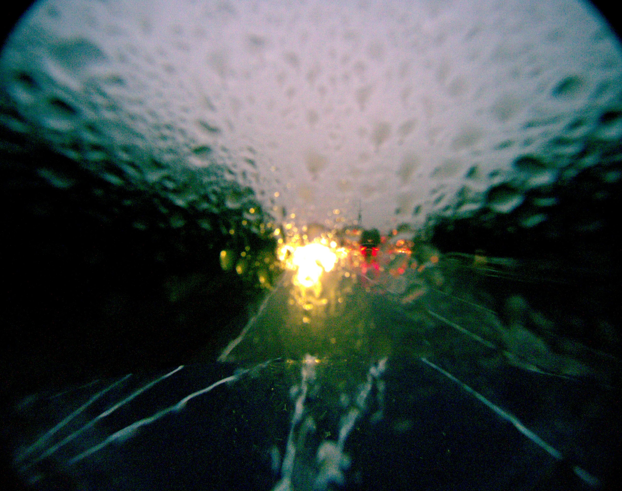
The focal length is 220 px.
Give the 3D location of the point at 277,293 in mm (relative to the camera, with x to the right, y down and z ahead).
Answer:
(-1272, 1663, 7928)

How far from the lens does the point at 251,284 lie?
9.87 meters

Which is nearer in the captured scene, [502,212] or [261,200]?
[502,212]

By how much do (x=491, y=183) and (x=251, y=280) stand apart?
21778 mm

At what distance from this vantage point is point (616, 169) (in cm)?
1154

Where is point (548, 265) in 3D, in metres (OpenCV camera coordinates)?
(13.80, 1.02, 12.75)

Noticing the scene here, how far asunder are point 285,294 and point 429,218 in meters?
35.9

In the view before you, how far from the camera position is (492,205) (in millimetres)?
20347

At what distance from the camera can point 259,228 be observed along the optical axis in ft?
109

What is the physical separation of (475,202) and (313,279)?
2377 cm

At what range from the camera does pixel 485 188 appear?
778 inches

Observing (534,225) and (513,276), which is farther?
(534,225)

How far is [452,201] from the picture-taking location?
26.5 meters

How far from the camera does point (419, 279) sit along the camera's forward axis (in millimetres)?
9755

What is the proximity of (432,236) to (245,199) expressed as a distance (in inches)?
1487

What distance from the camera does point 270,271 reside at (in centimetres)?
1499

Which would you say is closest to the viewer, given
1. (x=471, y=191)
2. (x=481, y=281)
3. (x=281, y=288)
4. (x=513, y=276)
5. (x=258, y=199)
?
(x=281, y=288)

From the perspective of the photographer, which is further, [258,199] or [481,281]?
[258,199]

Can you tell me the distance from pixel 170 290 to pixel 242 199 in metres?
39.5

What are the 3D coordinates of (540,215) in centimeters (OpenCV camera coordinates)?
(1650, -235, 1582)

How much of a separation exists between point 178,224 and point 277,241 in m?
40.9

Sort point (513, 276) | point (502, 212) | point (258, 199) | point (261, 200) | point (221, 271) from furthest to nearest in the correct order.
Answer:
point (261, 200)
point (258, 199)
point (502, 212)
point (221, 271)
point (513, 276)

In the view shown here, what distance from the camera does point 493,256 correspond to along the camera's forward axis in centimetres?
1845
